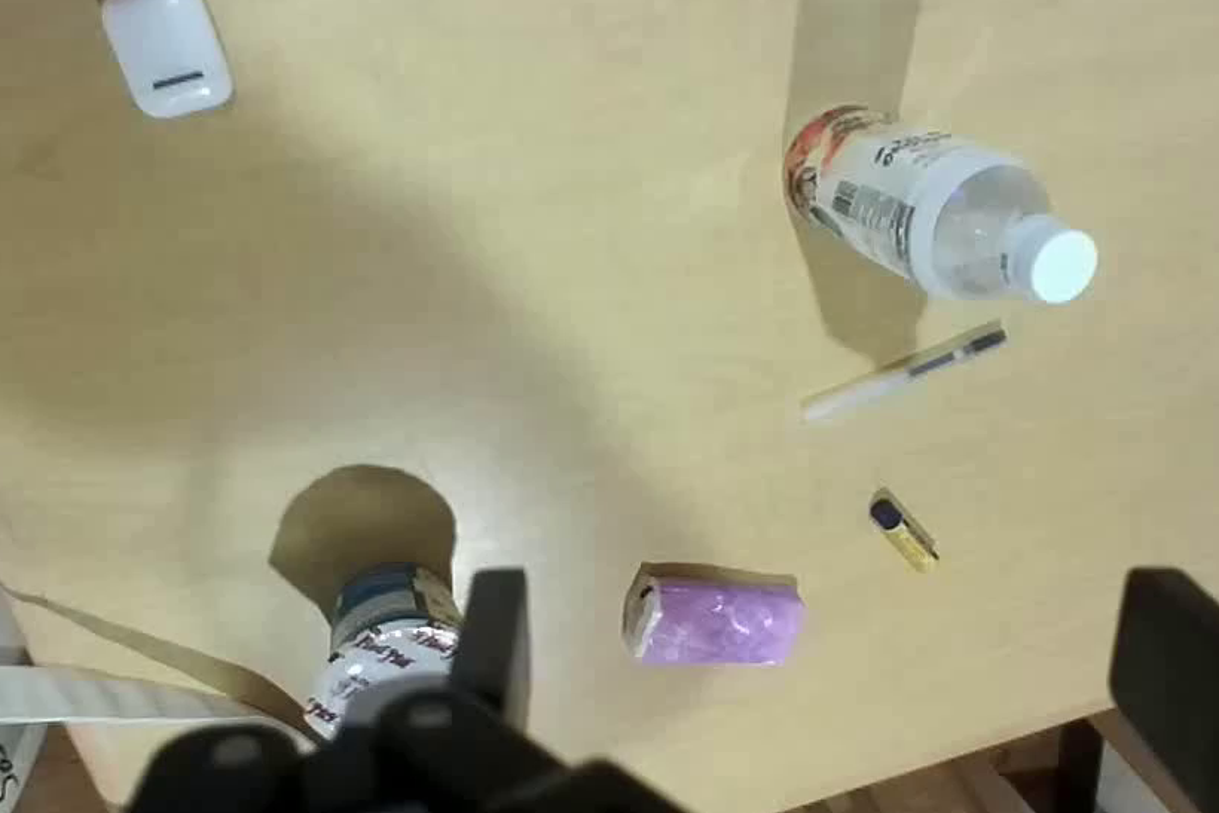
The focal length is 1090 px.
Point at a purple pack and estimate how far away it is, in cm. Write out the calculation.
Pixel: (721, 623)
Opposite edges: (623, 614), (803, 614)
Size in pixels = 803 - 623 = 180 px
True size ≈ 12.1 cm
Distance = focal length · true size / size in pixels = 1090 · 12.1 / 180 = 73.3 cm
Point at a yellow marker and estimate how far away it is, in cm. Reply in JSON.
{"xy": [906, 532], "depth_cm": 73.7}
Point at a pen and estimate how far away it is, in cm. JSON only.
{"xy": [906, 372], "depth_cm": 68.3}
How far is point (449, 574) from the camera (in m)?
0.658
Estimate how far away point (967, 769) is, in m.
1.082
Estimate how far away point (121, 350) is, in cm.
54.5
